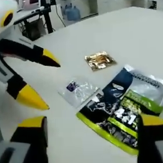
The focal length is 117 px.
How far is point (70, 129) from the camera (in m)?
0.156
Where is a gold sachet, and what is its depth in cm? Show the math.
Location: (100, 60)
Endpoints: (87, 64), (112, 57)
Span in pixels = sqrt((112 - 87)**2 + (64 - 57)**2) = 26 px
Physical span ~ 6.5 cm
Depth = focal length * physical span / span in pixels = 117 * 6.5 / 26 = 29.2 cm
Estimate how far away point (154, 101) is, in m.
0.171
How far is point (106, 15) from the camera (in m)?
0.709
